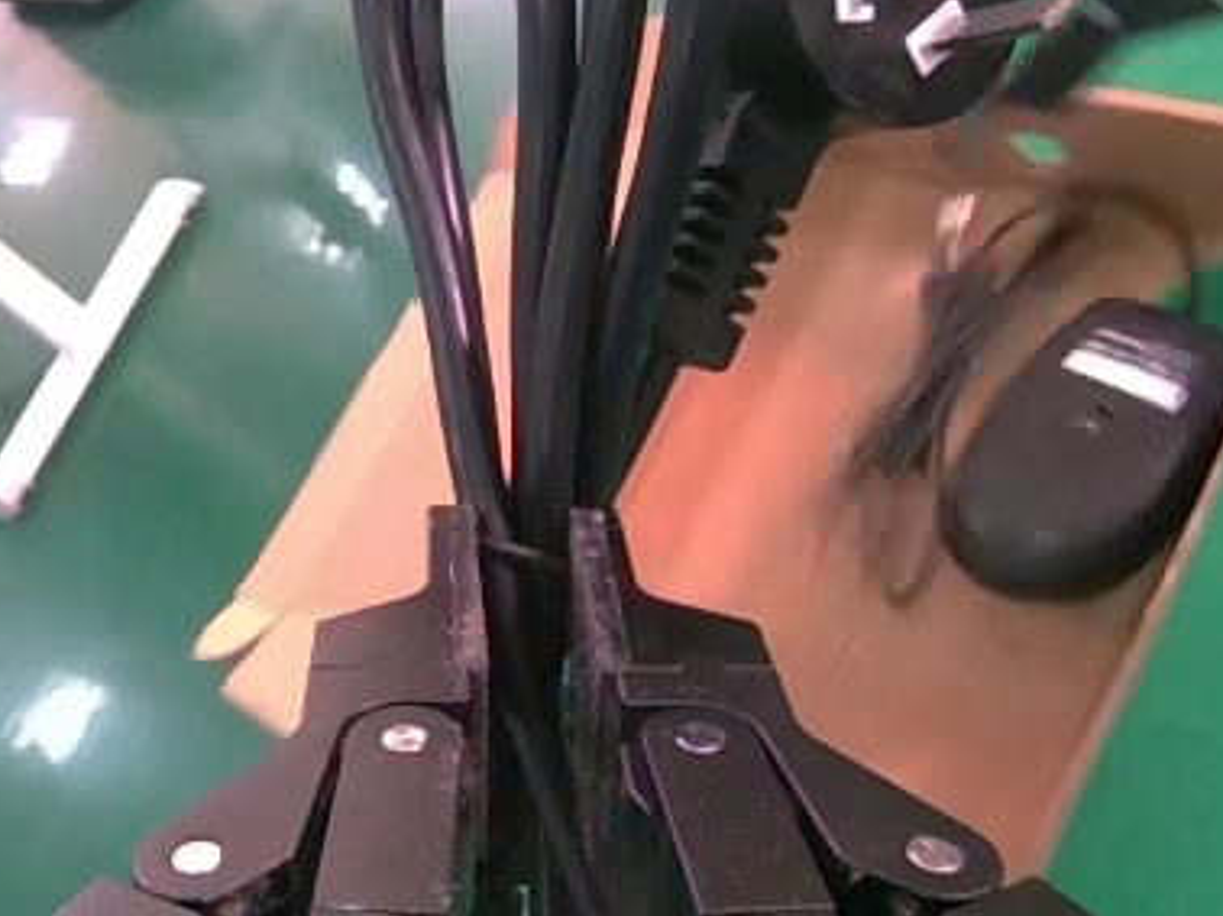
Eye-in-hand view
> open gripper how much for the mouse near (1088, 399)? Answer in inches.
2.5 inches.
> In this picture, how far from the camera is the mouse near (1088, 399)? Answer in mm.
405 millimeters.
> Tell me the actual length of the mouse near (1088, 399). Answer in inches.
3.7 inches.
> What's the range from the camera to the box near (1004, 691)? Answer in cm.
40.3 centimeters.
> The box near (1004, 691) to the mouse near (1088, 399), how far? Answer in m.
0.088 meters.
